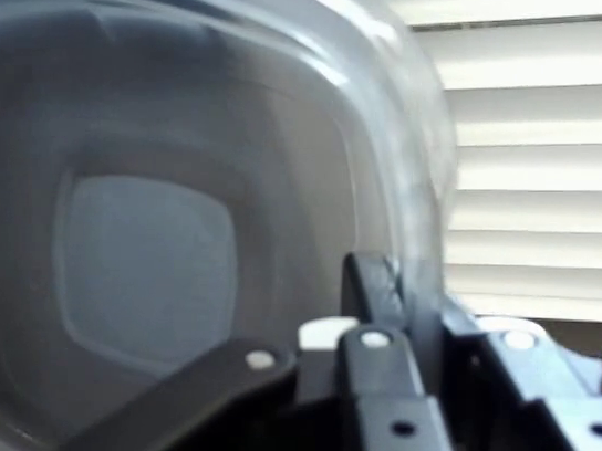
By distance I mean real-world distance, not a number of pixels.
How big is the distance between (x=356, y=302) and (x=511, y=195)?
2.126 ft

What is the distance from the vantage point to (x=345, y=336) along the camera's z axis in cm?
13.1

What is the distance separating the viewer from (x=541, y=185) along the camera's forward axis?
0.753 m

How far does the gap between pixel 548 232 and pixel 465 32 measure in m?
0.252

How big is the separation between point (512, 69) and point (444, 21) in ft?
0.228

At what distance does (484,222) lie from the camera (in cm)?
80.5

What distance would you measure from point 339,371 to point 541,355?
0.104 feet

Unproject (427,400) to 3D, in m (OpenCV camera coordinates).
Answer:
(0.016, 0.023, 0.105)

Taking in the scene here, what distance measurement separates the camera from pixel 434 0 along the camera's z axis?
622mm

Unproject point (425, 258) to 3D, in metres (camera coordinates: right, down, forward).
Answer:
(0.023, 0.006, 0.154)

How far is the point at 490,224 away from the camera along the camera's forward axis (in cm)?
80.5

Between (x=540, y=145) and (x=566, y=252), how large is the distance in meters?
0.150

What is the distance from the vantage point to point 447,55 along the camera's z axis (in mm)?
660

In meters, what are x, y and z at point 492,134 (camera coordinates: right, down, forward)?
(0.165, -0.079, 0.716)

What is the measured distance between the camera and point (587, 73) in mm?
649

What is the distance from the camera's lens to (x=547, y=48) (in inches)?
25.12

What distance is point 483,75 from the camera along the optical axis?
66.7cm
